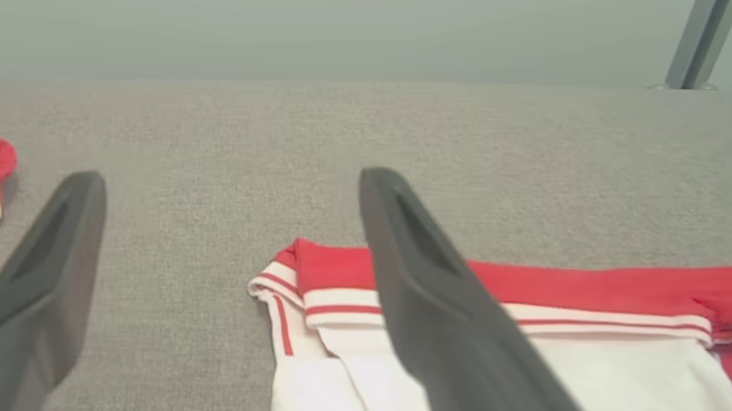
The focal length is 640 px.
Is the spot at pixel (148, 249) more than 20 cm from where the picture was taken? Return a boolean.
True

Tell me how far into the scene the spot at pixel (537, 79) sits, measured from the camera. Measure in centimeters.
91.4 cm.

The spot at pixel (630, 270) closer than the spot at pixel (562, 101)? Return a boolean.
True

